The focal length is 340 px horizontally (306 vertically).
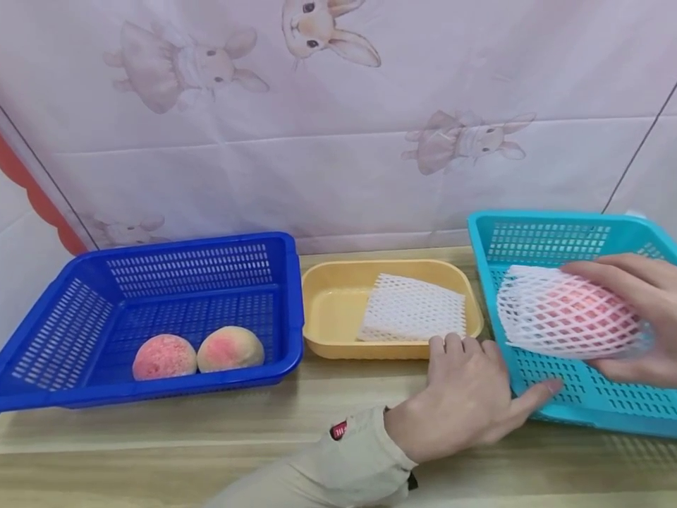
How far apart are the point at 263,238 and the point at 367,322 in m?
0.218

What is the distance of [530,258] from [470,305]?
204 millimetres

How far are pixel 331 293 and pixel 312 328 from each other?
0.065 metres

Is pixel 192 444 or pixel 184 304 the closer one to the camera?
pixel 192 444

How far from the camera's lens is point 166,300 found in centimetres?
56.0

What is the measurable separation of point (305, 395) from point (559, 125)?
1.840 ft

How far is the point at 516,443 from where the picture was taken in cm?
38.3

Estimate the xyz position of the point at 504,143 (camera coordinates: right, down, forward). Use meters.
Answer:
(0.257, -0.189, 0.538)

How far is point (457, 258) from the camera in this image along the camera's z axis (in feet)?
2.098

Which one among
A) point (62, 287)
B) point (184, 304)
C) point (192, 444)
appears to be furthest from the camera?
point (184, 304)

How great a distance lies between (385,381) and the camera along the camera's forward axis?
1.434ft

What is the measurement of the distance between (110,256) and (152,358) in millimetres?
237

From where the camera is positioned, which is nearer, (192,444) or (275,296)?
(192,444)

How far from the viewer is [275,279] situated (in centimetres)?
56.8

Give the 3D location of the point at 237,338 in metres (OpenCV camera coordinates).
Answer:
(-0.124, 0.116, 0.411)

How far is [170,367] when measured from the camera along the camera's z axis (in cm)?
39.4

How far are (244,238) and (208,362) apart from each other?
22.0cm

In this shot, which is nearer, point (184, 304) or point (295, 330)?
point (295, 330)

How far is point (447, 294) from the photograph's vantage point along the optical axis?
47.8 centimetres

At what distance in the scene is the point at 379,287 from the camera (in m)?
0.490

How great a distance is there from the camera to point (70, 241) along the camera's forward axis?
56.1 centimetres

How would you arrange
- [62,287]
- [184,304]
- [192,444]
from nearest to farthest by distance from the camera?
[192,444]
[62,287]
[184,304]

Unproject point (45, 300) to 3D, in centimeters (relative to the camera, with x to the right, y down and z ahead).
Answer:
(-39.8, 7.0, 44.2)
